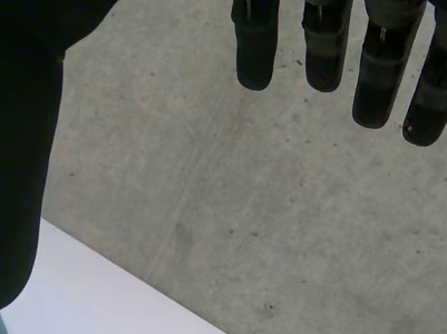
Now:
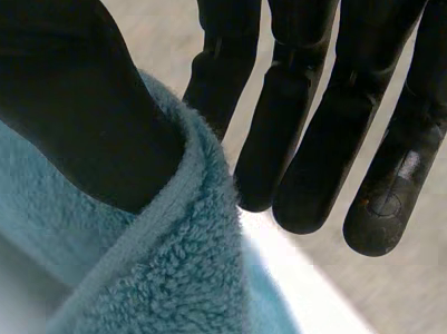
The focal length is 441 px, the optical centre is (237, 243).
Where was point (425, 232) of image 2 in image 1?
[335, 289]
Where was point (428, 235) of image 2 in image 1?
[339, 291]
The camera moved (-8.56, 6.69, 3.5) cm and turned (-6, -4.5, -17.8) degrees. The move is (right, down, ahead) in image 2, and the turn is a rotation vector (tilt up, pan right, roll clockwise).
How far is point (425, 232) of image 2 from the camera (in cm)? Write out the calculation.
In image 1: (335, 289)
Lens distortion: small
Corrected for the turn = (335, 289) rotated by (6, 4.5, 17.8) degrees = (358, 277)
Disparity in x = 358 - 425 = -67 px
Pixels from centre = 358 - 237 = 121 px
Depth = (focal length * move right - pixels from centre * move ahead) / disparity = (441 * (-8.56) - 121 * 3.5) / (-67) = (-3774.96 - 423.5) / (-67) = -4198.46 / (-67) = 62.7 cm
